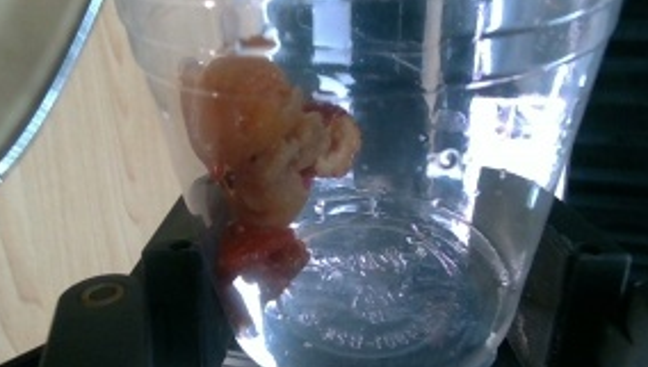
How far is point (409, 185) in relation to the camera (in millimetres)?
65

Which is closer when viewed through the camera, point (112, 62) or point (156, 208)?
point (112, 62)

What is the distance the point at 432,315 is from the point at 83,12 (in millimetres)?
115

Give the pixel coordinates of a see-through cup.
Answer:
(375, 140)

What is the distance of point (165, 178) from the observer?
397mm

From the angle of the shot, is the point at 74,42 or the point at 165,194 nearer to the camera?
the point at 74,42

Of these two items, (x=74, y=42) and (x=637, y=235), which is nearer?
(x=74, y=42)

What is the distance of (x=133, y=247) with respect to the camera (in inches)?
14.27

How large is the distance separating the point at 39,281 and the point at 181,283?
0.834ft

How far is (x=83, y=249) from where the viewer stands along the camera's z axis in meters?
0.313

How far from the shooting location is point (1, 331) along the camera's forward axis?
25.7 cm

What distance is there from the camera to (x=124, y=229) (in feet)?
1.153

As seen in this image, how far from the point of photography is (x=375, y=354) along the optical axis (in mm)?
76

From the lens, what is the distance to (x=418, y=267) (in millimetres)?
72

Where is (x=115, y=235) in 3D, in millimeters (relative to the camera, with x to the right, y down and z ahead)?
(-146, 37, 341)

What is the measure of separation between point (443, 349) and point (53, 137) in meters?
0.275

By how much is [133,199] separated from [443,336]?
1.062 feet

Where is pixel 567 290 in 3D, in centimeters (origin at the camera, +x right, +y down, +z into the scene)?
(3.6, 1.6, 7.4)
